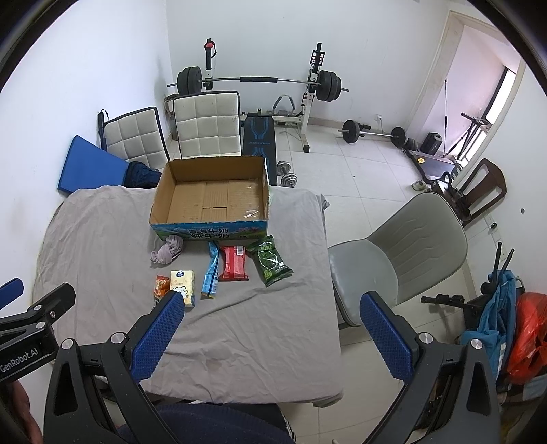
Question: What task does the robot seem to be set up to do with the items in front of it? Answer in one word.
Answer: Packing

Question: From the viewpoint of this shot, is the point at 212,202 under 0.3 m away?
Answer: No

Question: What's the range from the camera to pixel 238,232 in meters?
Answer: Somewhere near 0.561 m.

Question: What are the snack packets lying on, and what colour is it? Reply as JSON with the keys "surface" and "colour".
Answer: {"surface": "cloth-covered table", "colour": "grey"}

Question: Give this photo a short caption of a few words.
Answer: Robot grippers facing packets and an open box

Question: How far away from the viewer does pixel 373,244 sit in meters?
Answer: Roughly 0.969 m from the viewpoint.

